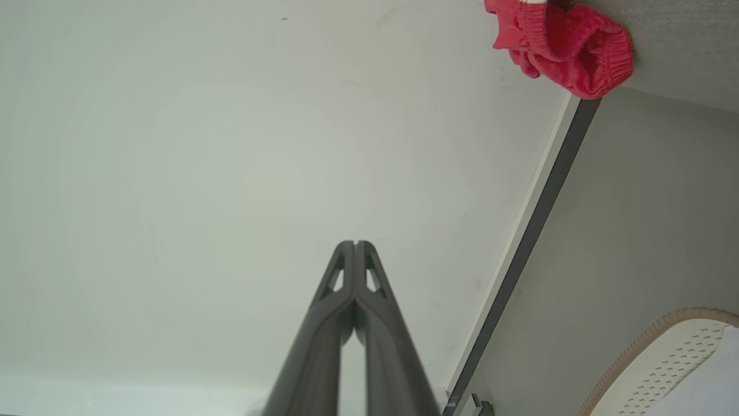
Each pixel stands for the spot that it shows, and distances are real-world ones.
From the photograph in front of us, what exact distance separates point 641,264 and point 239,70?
0.76m

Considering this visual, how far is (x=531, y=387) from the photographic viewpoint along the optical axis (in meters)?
0.74

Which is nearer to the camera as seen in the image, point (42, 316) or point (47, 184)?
point (47, 184)

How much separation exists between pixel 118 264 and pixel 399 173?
688mm

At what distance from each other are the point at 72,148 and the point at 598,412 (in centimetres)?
98.8

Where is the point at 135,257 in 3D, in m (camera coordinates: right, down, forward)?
(-0.548, 0.115, 0.699)

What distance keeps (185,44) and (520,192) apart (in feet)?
2.35

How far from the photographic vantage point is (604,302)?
57.6 cm

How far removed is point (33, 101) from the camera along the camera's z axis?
1.733 feet

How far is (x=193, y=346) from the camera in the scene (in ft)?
2.79

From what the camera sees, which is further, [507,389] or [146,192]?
[507,389]

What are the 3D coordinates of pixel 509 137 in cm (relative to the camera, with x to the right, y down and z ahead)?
(28.3, -14.4, 65.7)

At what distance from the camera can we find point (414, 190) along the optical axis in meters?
0.69

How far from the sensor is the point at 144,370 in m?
0.88

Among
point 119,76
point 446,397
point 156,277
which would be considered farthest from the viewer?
point 446,397

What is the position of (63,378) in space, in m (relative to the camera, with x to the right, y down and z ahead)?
(-0.940, 0.521, 0.854)

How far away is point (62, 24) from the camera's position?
485mm

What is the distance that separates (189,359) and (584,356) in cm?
101.1

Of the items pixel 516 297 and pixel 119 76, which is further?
pixel 516 297

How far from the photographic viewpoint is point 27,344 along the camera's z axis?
0.77 meters

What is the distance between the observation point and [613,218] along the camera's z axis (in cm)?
58.1

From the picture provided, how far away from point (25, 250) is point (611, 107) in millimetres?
1281

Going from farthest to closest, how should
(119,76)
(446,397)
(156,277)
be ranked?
(446,397) > (156,277) > (119,76)
